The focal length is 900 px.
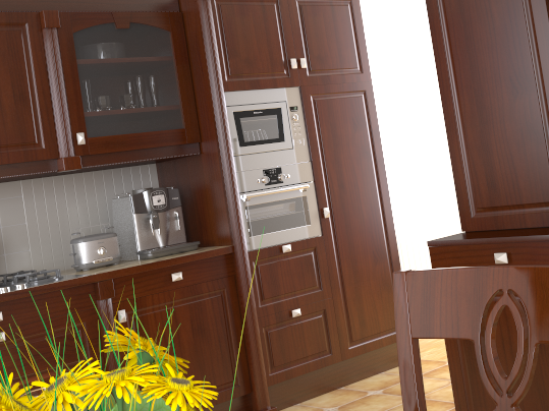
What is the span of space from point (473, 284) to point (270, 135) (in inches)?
130

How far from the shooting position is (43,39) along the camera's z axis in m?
3.87

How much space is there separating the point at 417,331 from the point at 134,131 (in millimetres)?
3064

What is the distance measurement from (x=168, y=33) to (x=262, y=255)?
3.75ft

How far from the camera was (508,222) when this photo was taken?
2.98 meters

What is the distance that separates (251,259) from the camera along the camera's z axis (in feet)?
14.1

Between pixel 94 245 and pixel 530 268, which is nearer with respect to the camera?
pixel 530 268

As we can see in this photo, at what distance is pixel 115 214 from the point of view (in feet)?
14.2

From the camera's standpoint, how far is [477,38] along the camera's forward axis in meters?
2.97

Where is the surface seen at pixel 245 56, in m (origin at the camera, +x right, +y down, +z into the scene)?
(-0.14, -0.72, 4.34)

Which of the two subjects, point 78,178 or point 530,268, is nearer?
point 530,268

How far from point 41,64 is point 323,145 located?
1.47m

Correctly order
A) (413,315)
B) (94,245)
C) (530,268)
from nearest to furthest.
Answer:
(530,268) < (413,315) < (94,245)

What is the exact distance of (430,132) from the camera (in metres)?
5.91

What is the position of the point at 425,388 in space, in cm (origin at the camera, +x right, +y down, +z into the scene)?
(71, 86, 430)

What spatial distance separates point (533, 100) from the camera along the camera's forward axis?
2.82 m

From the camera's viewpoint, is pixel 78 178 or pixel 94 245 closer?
pixel 94 245

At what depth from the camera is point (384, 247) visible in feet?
15.8

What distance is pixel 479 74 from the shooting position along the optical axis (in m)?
2.99

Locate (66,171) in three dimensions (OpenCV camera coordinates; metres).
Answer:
(-0.88, -0.15, 3.93)

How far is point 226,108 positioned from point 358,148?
0.83 meters

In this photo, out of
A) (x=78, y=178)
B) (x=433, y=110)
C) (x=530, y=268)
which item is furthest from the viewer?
(x=433, y=110)

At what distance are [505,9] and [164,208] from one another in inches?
78.8
